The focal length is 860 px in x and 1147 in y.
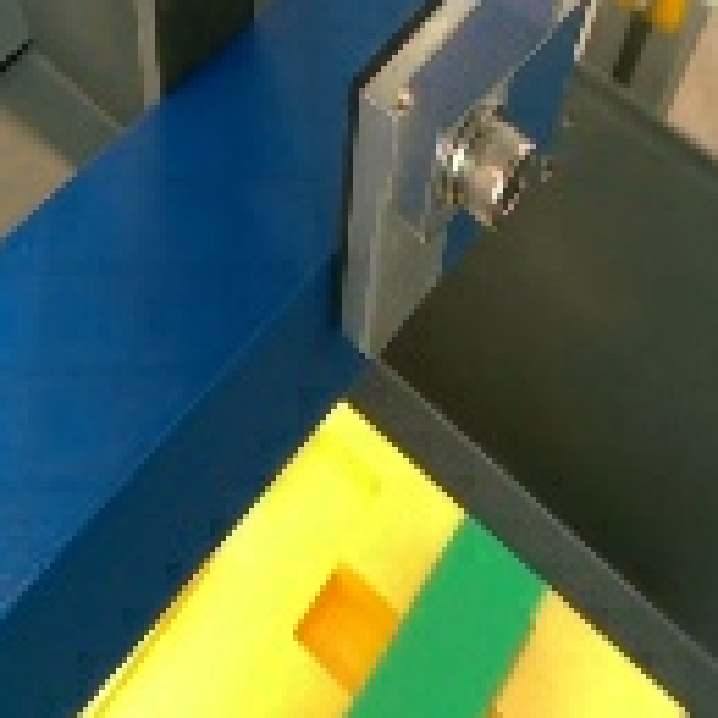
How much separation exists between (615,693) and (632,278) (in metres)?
0.12

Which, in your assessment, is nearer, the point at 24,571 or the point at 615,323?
the point at 24,571

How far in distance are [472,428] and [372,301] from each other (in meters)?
0.32

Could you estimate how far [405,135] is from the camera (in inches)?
4.60

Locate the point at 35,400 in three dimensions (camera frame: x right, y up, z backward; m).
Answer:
(-0.046, -0.004, -0.117)

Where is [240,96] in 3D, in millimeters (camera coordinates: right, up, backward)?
(-21, 35, -152)

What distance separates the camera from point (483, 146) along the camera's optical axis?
4.75 inches

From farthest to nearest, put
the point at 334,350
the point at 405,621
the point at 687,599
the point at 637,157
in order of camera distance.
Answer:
the point at 687,599 > the point at 637,157 > the point at 405,621 > the point at 334,350

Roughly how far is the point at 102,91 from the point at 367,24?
0.38 metres

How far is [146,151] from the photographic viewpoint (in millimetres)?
144

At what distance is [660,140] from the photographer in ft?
1.08

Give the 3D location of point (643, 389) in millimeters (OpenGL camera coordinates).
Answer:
(117, -10, -377)

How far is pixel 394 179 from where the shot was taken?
0.12m

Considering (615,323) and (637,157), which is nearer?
(637,157)

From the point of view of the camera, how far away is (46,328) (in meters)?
0.12

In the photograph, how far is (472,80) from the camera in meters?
0.12

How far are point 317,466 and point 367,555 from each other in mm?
41

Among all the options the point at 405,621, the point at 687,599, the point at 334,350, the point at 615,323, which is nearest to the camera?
the point at 334,350

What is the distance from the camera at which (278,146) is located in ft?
0.48

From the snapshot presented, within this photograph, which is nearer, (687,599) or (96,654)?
(96,654)

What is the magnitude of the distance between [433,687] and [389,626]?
0.05 meters

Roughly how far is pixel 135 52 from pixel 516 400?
9.68 inches

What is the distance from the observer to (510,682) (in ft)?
1.11
